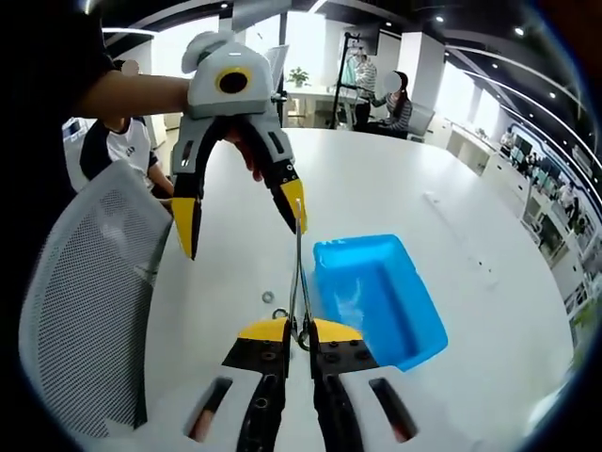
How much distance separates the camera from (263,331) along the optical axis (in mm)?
87

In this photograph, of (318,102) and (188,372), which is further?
(318,102)

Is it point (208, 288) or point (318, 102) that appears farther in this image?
point (318, 102)

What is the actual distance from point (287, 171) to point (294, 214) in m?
0.039

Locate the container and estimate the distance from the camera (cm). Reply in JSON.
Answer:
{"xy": [376, 297], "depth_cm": 24.2}

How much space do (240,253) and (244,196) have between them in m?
0.142

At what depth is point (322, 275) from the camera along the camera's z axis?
216mm

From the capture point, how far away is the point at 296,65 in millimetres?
2373

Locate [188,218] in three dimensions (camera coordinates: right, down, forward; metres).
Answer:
(-0.090, -0.009, 0.138)

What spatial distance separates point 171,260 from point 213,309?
111 mm

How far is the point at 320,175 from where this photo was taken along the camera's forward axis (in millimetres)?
449

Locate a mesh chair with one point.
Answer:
[86, 283]

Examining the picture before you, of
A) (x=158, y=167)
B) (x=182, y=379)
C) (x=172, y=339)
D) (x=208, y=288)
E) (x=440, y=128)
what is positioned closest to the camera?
(x=182, y=379)

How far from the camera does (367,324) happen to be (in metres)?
0.215

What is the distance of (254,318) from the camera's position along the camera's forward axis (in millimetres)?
213

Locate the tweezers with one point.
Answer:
(299, 265)

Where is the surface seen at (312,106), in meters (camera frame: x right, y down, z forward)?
(0.148, -1.787, 2.480)

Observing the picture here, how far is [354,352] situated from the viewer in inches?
2.75

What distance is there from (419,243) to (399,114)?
1924 millimetres

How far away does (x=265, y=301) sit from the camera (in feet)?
0.755
